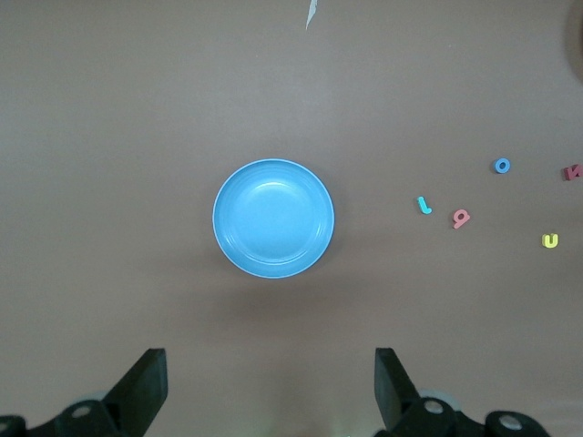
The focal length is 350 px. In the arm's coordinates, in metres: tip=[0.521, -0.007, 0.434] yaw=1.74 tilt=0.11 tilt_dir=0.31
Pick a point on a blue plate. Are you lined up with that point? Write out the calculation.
Blue plate: pixel (272, 218)
Spot straight below the gripper: (283, 208)
Gap right in the picture ≈ -0.019 m
Gap up in the picture ≈ -0.016 m
Picture right, in the arm's axes = (cos(yaw), sin(yaw)) = (cos(1.74), sin(1.74)) = (-0.168, 0.986)
Picture up, in the arm's axes = (-sin(yaw), cos(yaw)) = (-0.986, -0.168)
Move = gap right × picture right + gap up × picture up = -0.019 × (-0.168, 0.986) + (-0.016) × (-0.986, -0.168) = (0.019, -0.016) m
Goal = tip + move = (0.521, -0.007) + (0.019, -0.016) = (0.540, -0.023) m
Length of the move = √(0.019² + (-0.016)²) = 0.025 m
Lined up (within 0.02 m)? 0.025 ≥ 0.02, so no
